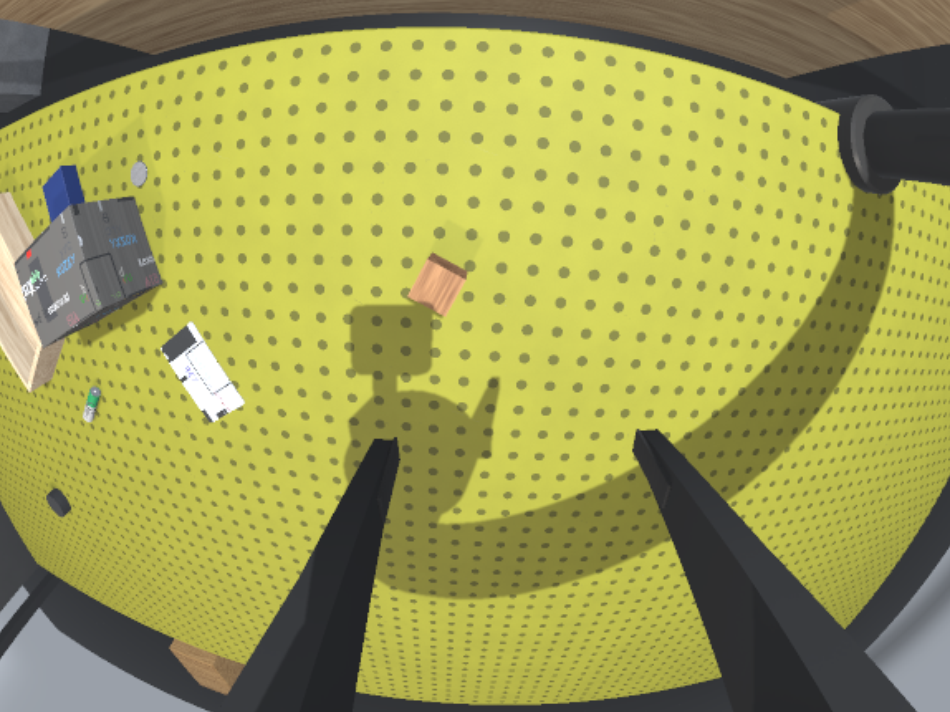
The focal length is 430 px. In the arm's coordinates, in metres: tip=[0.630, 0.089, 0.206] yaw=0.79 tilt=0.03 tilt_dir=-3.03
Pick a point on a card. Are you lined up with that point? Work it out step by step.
Card: at (201, 373)
Spot straight below the gripper: (496, 276)
Gap right in the image ≈ -0.261 m
Gap up in the image ≈ -0.077 m
Image right, in the arm's axes = (cos(yaw), sin(yaw)) = (cos(0.79), sin(0.79)) = (0.704, 0.710)
Image up, in the arm's axes = (-sin(yaw), cos(yaw)) = (-0.710, 0.704)
Move = gap right * image right + gap up * image up = -0.261 * (0.704, 0.710) + (-0.077) * (-0.710, 0.704) = (-0.129, -0.240) m
New position = tip + move = (0.630, 0.089) + (-0.129, -0.240) = (0.501, -0.151) m
Distance to move = sqrt((-0.129)^2 + (-0.240)^2) = 0.272 m
Lined up (within 0.02 m)? 0.272 >= 0.02, so no
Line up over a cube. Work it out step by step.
Cube: at (437, 283)
Spot straight below the gripper: (496, 276)
Gap right in the image ≈ -0.038 m
Gap up in the image ≈ 0.002 m
Image right, in the arm's axes = (cos(yaw), sin(yaw)) = (cos(0.79), sin(0.79)) = (0.704, 0.710)
Image up, in the arm's axes = (-sin(yaw), cos(yaw)) = (-0.710, 0.704)
Move = gap right * image right + gap up * image up = -0.038 * (0.704, 0.710) + 0.002 * (-0.710, 0.704) = (-0.028, -0.026) m
New position = tip + move = (0.630, 0.089) + (-0.028, -0.026) = (0.602, 0.063) m
Distance to move = sqrt((-0.028)^2 + (-0.026)^2) = 0.038 m
Lined up before the move (within 0.02 m)? 0.038 >= 0.02, so no
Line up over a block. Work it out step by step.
Block: at (62, 191)
Spot straight below the gripper: (496, 276)
Gap right in the image ≈ -0.395 m
Gap up in the image ≈ 0.109 m
Image right, in the arm's axes = (cos(yaw), sin(yaw)) = (cos(0.79), sin(0.79)) = (0.704, 0.710)
Image up, in the arm's axes = (-sin(yaw), cos(yaw)) = (-0.710, 0.704)
Move = gap right * image right + gap up * image up = -0.395 * (0.704, 0.710) + 0.109 * (-0.710, 0.704) = (-0.355, -0.204) m
New position = tip + move = (0.630, 0.089) + (-0.355, -0.204) = (0.275, -0.115) m
Distance to move = sqrt((-0.355)^2 + (-0.204)^2) = 0.409 m
Lined up before the move (within 0.02 m)? 0.409 >= 0.02, so no
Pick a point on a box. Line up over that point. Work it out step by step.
Box: at (86, 267)
Spot straight below the gripper: (496, 276)
Gap right in the image ≈ -0.293 m
Gap up in the image ≈ 0.039 m
Image right, in the arm's axes = (cos(yaw), sin(yaw)) = (cos(0.79), sin(0.79)) = (0.704, 0.710)
Image up, in the arm's axes = (-sin(yaw), cos(yaw)) = (-0.710, 0.704)
Move = gap right * image right + gap up * image up = -0.293 * (0.704, 0.710) + 0.039 * (-0.710, 0.704) = (-0.234, -0.181) m
New position = tip + move = (0.630, 0.089) + (-0.234, -0.181) = (0.396, -0.092) m
Distance to move = sqrt((-0.234)^2 + (-0.181)^2) = 0.296 m
Lined up before the move (within 0.02 m)? 0.296 >= 0.02, so no
